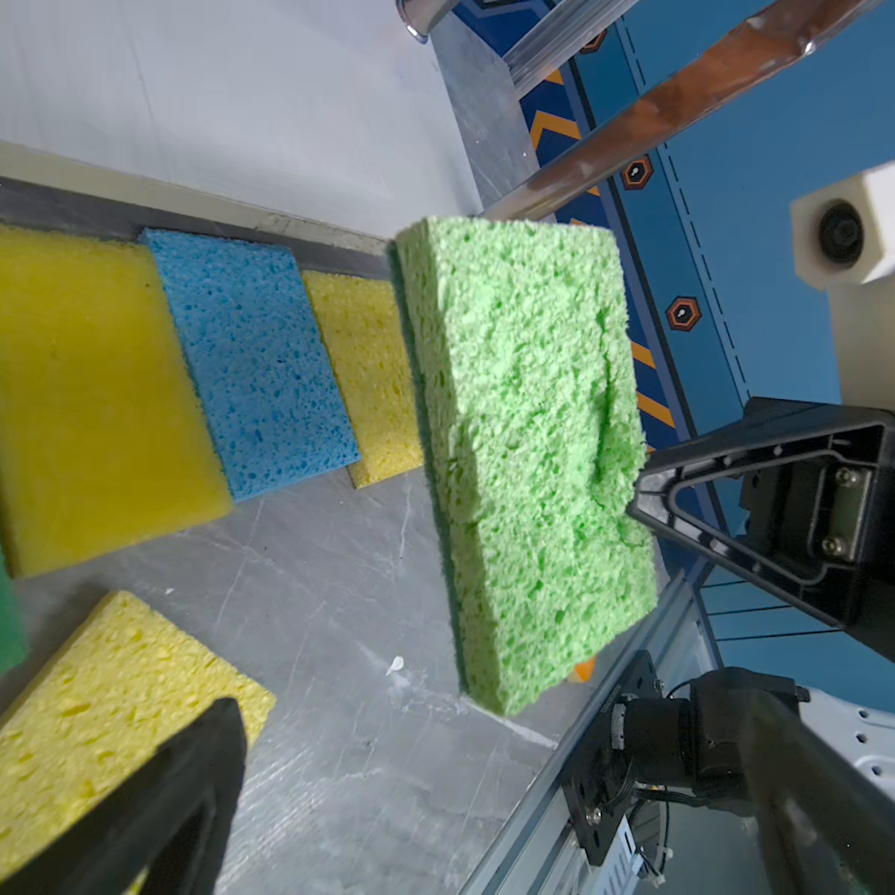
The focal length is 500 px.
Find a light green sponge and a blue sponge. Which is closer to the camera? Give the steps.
Light green sponge: at (515, 306), depth ~ 13.1 cm
Blue sponge: at (256, 359), depth ~ 24.9 cm
Compare the depths: 13.1 < 24.9
Answer: light green sponge
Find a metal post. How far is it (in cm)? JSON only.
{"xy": [719, 76], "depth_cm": 26.5}
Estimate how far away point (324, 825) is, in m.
0.233
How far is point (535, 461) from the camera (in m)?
0.133
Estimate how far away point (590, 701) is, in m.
0.437
